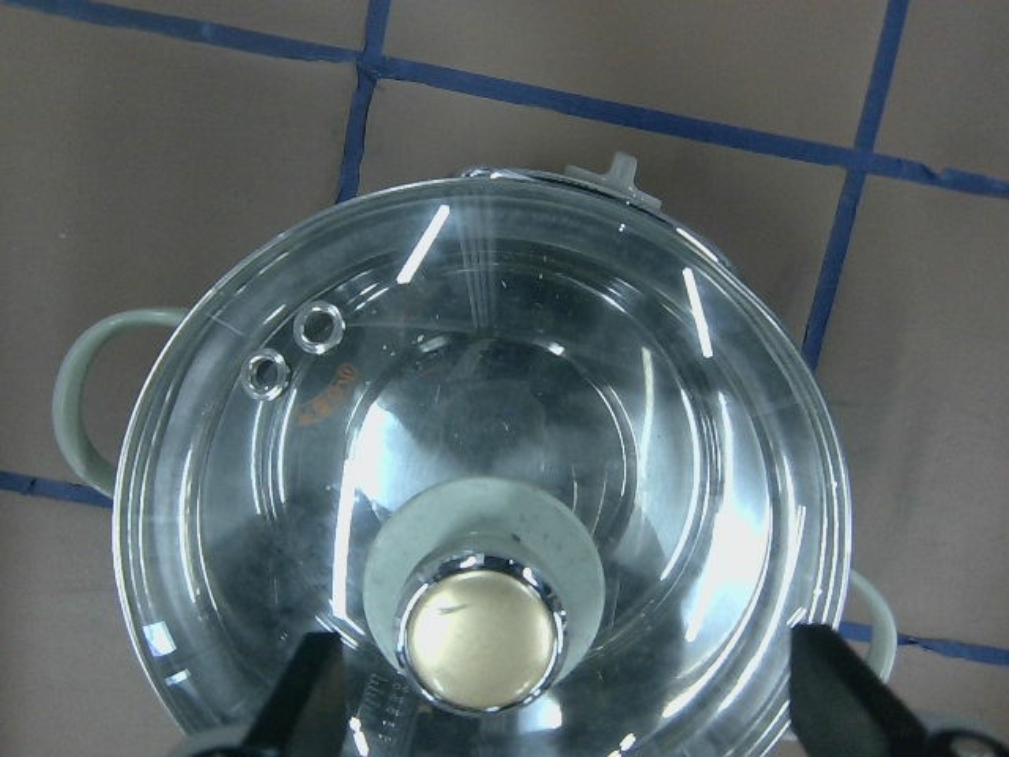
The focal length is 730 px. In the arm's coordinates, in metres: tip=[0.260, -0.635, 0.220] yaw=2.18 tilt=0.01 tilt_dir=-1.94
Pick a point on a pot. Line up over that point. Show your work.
Pot: pixel (481, 529)
Spot straight below the gripper: (557, 606)
Offset right in the image ≈ -0.019 m
Offset up in the image ≈ 0.015 m
Image right, in the arm's axes = (cos(yaw), sin(yaw)) = (cos(2.18), sin(2.18)) = (-0.572, 0.820)
Image up, in the arm's axes = (-sin(yaw), cos(yaw)) = (-0.820, -0.572)
Move = offset right * image right + offset up * image up = -0.019 * (-0.572, 0.820) + 0.015 * (-0.820, -0.572) = (-0.001, -0.024) m
Goal = tip + move = (0.260, -0.635) + (-0.001, -0.024) = (0.259, -0.659) m
Length of the move = sqrt((-0.001)^2 + (-0.024)^2) = 0.024 m
Already lined up (within 0.02 m)? 0.024 >= 0.02, so no
